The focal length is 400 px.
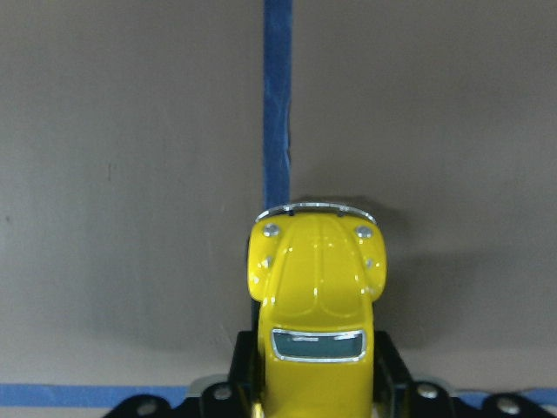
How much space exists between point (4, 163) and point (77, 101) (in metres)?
0.037

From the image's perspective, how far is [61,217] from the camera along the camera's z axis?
15.6 centimetres

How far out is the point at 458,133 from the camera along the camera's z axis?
15.3 centimetres

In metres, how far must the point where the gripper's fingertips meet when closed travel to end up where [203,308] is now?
0.047

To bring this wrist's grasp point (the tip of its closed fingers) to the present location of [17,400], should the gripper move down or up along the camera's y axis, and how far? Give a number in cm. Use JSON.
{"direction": "down", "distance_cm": 2.2}

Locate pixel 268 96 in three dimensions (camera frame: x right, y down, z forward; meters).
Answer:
(-0.005, -0.042, 0.150)

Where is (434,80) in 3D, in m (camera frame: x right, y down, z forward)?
(0.057, -0.048, 0.150)

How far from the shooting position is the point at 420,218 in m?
0.158

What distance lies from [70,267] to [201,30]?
104 mm

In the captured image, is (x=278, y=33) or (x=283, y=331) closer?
(x=283, y=331)

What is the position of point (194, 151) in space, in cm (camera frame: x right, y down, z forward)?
(-3.3, -2.1, 15.3)

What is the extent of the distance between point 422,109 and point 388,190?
0.107 ft

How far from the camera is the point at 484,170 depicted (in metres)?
0.155

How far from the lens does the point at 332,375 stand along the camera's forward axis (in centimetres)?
11.7

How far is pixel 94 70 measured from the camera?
0.485 ft

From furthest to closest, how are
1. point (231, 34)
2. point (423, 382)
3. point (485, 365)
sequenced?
point (485, 365)
point (231, 34)
point (423, 382)

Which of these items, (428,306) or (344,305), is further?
(428,306)

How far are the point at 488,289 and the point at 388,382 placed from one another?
0.239 feet

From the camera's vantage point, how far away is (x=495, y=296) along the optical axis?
163mm

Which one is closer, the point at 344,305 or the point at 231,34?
the point at 344,305

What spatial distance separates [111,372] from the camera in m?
0.166

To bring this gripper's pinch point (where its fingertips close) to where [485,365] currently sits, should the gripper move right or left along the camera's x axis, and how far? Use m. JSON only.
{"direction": "right", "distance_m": 0.073}

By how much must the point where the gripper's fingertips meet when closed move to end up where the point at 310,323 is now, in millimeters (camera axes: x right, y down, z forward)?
(-4, -24, -41)

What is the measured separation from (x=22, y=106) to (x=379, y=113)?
0.133 metres

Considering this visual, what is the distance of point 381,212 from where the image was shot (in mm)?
157

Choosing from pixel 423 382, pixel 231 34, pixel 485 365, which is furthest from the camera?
pixel 485 365

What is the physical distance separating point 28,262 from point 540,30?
0.215 metres
